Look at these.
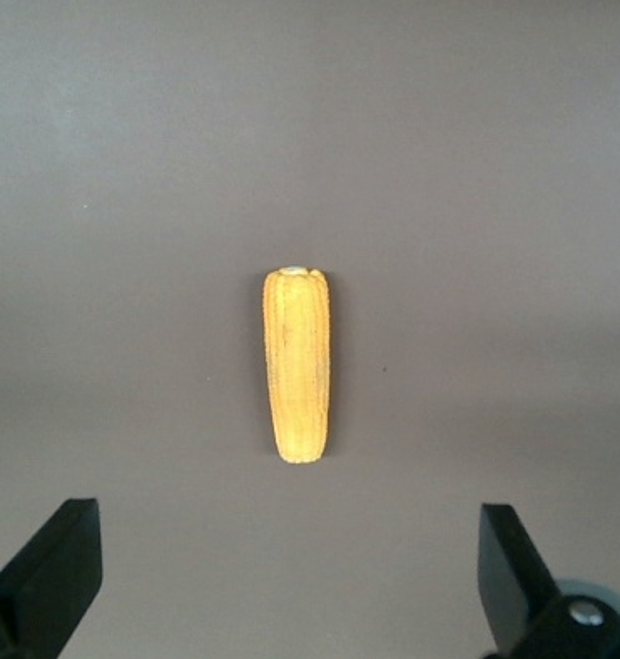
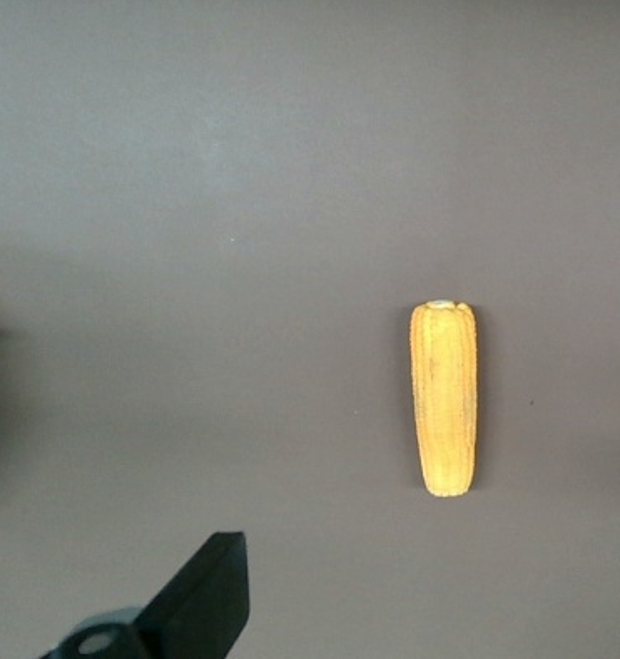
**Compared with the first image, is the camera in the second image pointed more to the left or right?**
left

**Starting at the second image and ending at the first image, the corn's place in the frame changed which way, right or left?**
left

